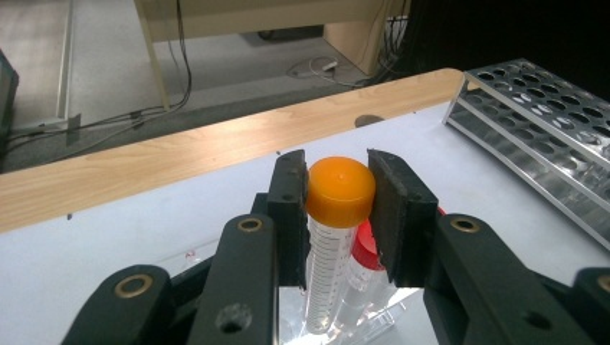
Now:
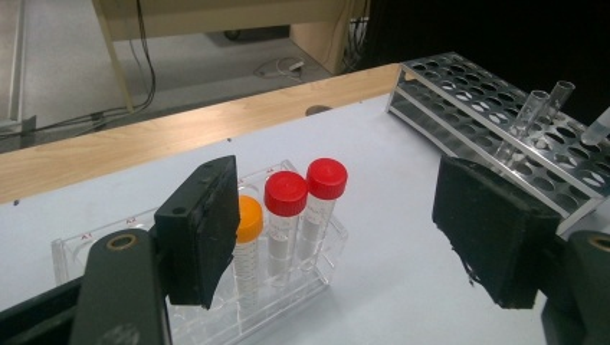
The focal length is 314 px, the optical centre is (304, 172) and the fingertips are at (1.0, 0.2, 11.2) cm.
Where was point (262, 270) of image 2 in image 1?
[333, 314]
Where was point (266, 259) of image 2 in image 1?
[340, 304]
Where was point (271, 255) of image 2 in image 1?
[345, 302]
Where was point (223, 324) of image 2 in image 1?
out of view
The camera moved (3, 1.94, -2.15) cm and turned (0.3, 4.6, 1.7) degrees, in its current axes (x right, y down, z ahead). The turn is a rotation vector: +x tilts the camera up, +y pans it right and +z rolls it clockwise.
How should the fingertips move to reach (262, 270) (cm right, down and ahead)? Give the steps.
Same point in image 1: (333, 314)
Lens distortion: small
Without the rotation = (333, 314) rotated by (-0.3, -4.6, -1.7) degrees = (312, 315)
Parallax in x = 312 − 262 = 50 px
Pixels from centre = 312 − 304 = 8 px
Depth = (focal length × move right − pixels from centre × move ahead) / parallax = (314 × 3 − 8 × (-2.15)) / 50 = (942 − (-17.2)) / 50 = 959.2 / 50 = 19.2 cm
Right of the camera = (x − centre x) × depth / focal length = (262 − 304) × 19.2 / 314 = -2.6 cm
Down from the camera = (y − centre y) × depth / focal length = (270 − 172) × 19.2 / 314 = 6.0 cm
From the fingertips = (right, down, depth) − fingertips = (-2.6, 6.0, 19.2) − (1.0, 0.2, 11.2) = (-3.6, 5.8, 8.0) cm
Between the fingers? no
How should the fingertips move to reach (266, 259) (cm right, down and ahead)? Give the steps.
Same point in image 1: (340, 304)
Lens distortion: small
Without the rotation = (340, 304) rotated by (-0.3, -4.6, -1.7) degrees = (319, 304)
Parallax in x = 319 − 266 = 53 px
Pixels from centre = 319 − 304 = 15 px
Depth = (focal length × move right − pixels from centre × move ahead) / parallax = (314 × 3 − 15 × (-2.15)) / 53 = (942 − (-32.25)) / 53 = 974.25 / 53 = 18.4 cm
Right of the camera = (x − centre x) × depth / focal length = (266 − 304) × 18.4 / 314 = -2.2 cm
Down from the camera = (y − centre y) × depth / focal length = (259 − 172) × 18.4 / 314 = 5.1 cm
From the fingertips = (right, down, depth) − fingertips = (-2.2, 5.1, 18.4) − (1.0, 0.2, 11.2) = (-3.2, 4.9, 7.2) cm
Between the fingers? no
